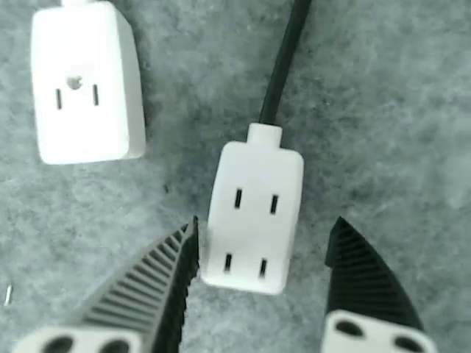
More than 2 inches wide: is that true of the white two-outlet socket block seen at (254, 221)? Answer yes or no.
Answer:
No.
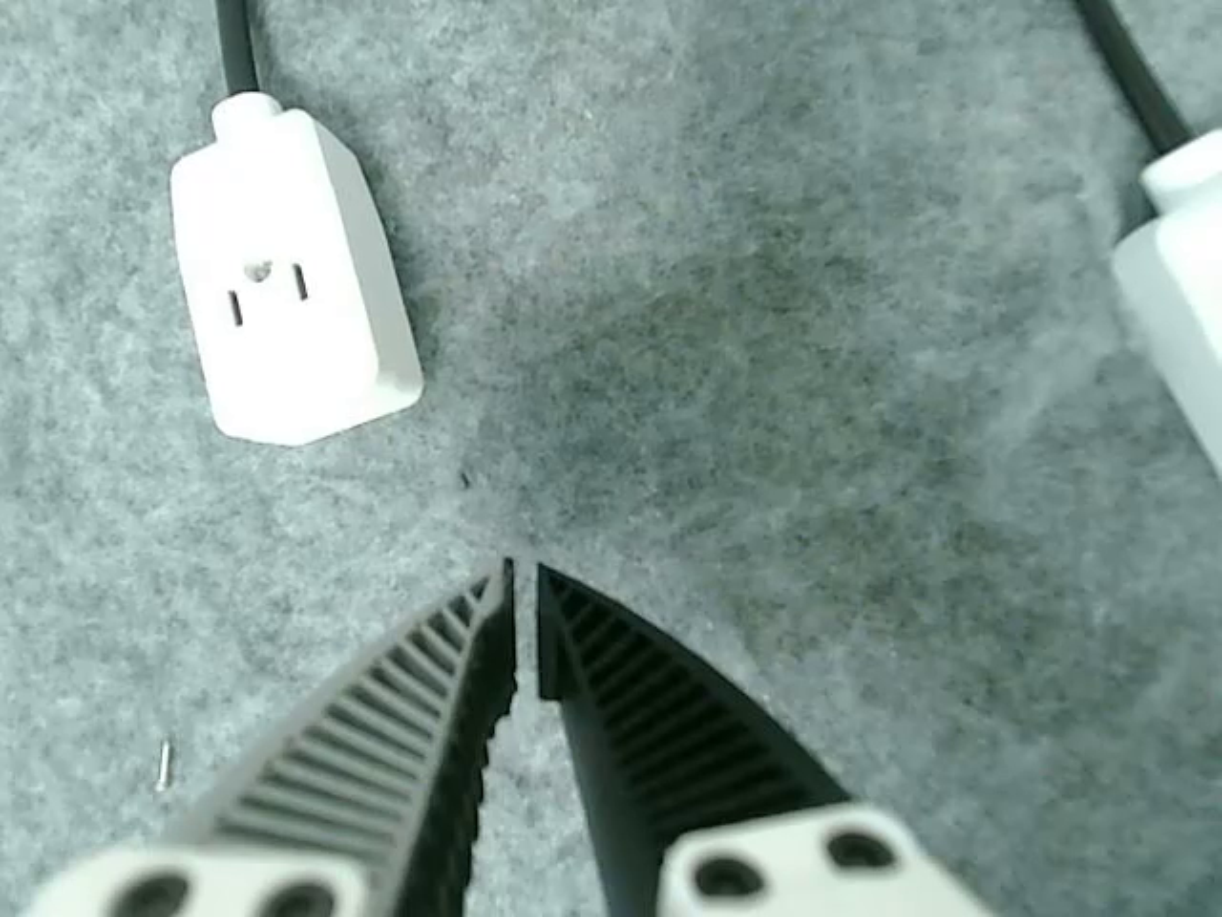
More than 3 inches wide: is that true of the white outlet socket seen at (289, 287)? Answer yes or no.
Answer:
No.
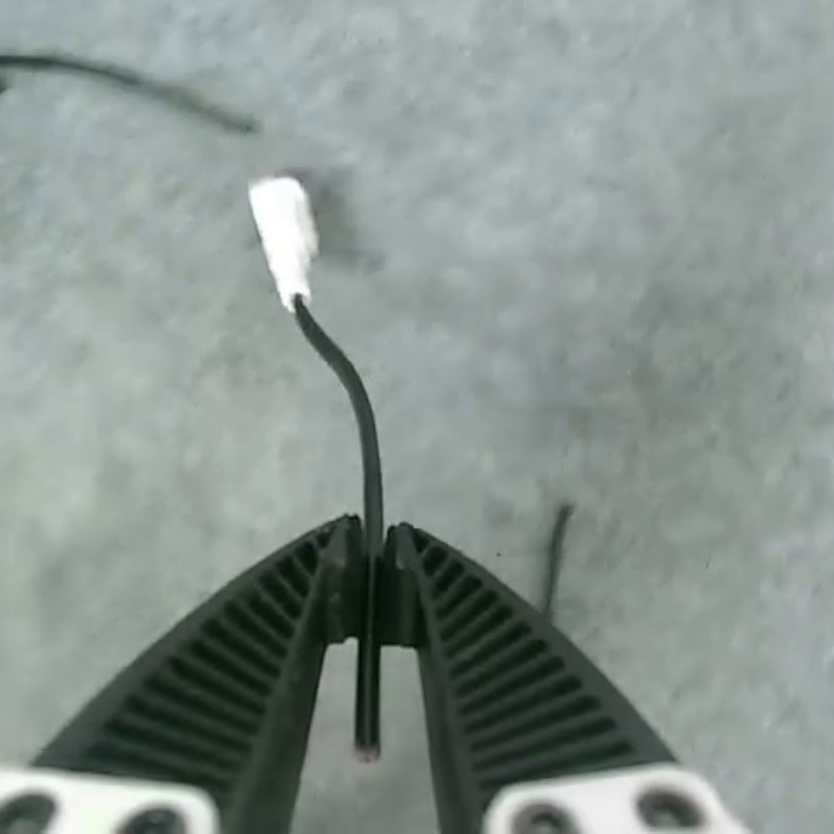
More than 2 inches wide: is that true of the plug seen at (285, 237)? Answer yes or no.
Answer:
No.
